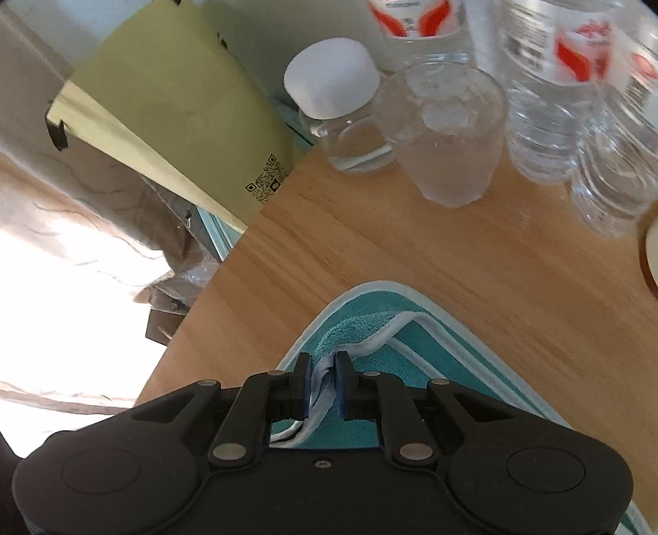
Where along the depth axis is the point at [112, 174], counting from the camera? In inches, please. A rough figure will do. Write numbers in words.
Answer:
Twenty-two inches
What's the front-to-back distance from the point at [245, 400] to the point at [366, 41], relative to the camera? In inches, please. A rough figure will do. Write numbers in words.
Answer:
Eight inches
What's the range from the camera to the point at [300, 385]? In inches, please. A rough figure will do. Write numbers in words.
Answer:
Four inches
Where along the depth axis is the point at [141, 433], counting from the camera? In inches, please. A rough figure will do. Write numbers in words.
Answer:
Two inches
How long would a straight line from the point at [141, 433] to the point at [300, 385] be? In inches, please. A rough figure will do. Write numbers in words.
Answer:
Two inches
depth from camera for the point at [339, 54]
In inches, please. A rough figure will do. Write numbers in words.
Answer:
Seven inches
